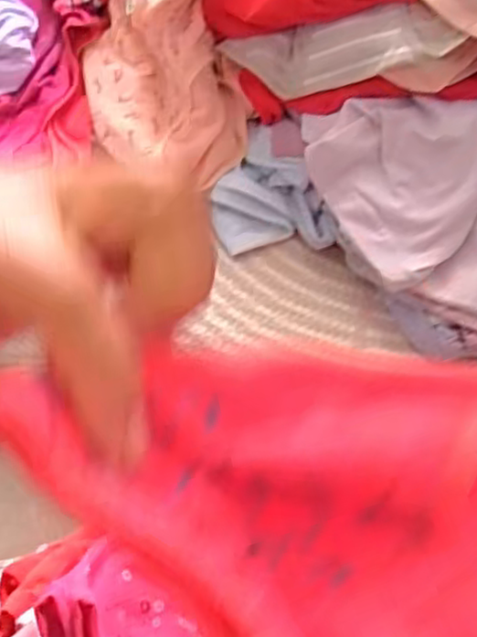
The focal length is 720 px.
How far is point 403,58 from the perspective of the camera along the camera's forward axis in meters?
0.524

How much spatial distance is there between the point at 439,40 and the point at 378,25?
0.049 meters

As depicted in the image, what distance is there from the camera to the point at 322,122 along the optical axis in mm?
586

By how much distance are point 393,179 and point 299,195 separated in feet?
0.304

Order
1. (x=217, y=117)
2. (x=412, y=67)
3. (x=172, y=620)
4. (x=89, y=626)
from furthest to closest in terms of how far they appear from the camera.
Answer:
(x=217, y=117) > (x=412, y=67) > (x=172, y=620) > (x=89, y=626)

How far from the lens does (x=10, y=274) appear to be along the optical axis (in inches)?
6.87

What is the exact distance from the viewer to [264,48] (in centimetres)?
59.3

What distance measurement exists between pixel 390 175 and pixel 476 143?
6.8 cm

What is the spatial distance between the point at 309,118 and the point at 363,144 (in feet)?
0.184

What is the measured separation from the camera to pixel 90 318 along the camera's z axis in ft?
0.557

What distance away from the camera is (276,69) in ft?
1.921

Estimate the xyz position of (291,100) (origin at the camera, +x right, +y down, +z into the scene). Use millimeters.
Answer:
(45, -182, 593)

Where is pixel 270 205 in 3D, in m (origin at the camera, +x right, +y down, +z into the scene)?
(0.028, -0.098, 0.617)

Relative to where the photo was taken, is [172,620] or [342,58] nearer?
[172,620]

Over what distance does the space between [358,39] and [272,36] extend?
7.9cm

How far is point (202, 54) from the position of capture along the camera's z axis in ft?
1.900

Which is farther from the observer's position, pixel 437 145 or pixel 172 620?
pixel 437 145

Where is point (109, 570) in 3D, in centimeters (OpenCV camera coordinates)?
(-5.4, 10.6, 30.9)

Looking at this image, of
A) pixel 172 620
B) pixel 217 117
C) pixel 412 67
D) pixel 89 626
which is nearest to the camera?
pixel 89 626

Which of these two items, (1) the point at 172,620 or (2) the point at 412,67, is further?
(2) the point at 412,67

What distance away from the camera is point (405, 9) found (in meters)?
0.538

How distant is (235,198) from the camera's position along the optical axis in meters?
0.611

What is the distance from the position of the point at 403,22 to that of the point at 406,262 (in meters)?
0.185
